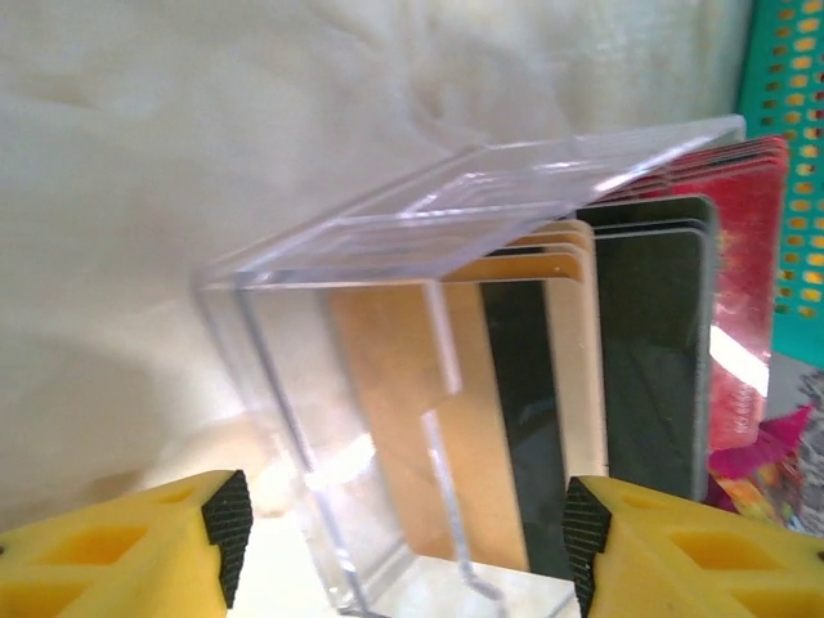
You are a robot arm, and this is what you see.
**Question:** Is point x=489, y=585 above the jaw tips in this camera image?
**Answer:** no

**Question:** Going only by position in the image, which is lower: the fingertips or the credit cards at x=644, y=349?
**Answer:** the fingertips

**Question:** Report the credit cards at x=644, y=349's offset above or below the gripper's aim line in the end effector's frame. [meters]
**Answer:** 0.018m up

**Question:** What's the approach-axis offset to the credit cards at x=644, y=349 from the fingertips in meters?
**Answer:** 0.024m

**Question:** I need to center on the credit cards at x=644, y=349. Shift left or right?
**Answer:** right

